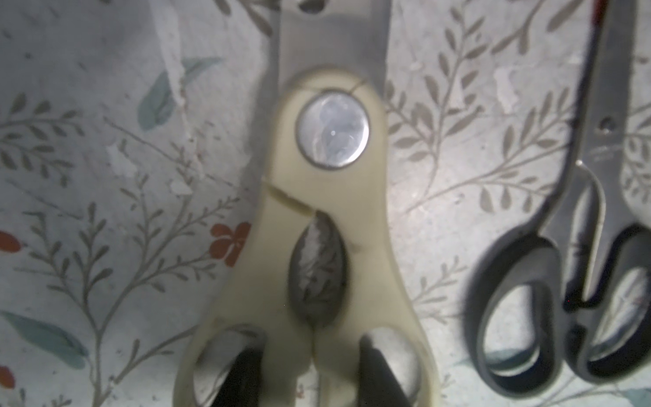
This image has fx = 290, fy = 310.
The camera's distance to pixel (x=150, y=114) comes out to 0.066 m.
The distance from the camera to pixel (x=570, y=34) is 0.069 m.
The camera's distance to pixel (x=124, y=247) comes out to 0.076 m.
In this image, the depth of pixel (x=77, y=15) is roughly 0.057 m.
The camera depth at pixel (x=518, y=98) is 0.073 m.
